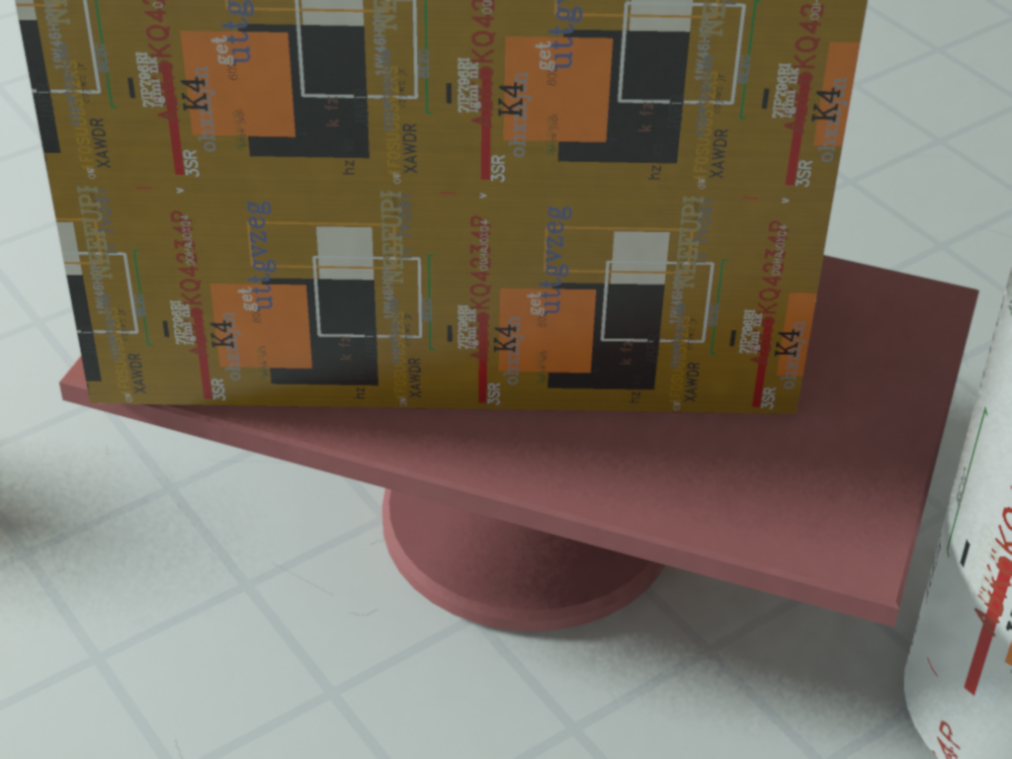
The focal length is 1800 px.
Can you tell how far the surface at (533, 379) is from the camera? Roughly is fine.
17 inches.
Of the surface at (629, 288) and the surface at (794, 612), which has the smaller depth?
The surface at (629, 288).
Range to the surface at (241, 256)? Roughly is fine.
16 inches.
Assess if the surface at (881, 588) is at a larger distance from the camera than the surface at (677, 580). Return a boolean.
False
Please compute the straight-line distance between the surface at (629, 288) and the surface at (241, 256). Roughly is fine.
3 inches.
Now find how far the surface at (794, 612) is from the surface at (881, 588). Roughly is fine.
3 inches.
